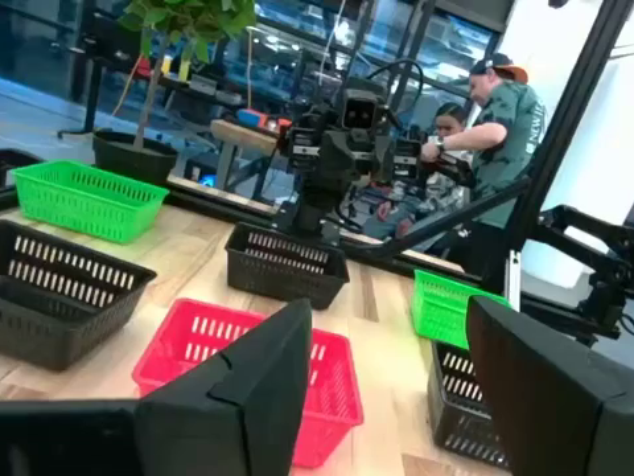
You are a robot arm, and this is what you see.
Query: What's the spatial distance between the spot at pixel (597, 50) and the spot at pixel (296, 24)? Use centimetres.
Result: 407.0
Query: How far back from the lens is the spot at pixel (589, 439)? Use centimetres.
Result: 5.7
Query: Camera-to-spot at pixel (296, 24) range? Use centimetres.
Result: 426.4
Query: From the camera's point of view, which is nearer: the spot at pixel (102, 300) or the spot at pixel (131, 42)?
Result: spot at pixel (102, 300)
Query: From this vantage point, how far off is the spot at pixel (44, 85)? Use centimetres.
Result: 449.0
